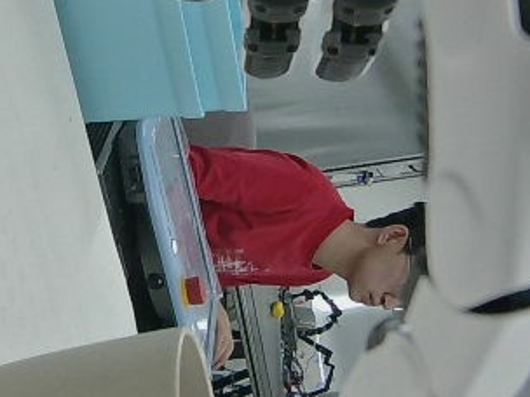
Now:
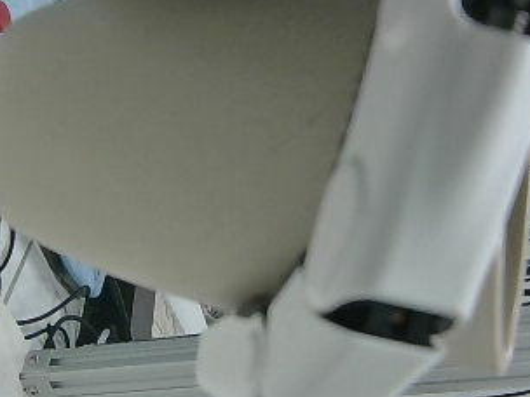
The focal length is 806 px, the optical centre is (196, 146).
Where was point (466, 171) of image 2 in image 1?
moved
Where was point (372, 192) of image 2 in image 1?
moved
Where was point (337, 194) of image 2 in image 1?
moved
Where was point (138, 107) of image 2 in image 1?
out of view
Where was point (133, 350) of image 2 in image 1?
out of view
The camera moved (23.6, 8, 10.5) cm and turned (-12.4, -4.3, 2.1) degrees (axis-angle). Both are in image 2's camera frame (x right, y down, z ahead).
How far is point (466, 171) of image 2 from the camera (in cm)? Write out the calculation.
Match in image 1: it moved, so can't triangulate
Estimated depth ≈ 7.9 cm
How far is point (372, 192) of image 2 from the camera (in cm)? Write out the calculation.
Match in image 1: it moved, so can't triangulate
Estimated depth ≈ 8.3 cm
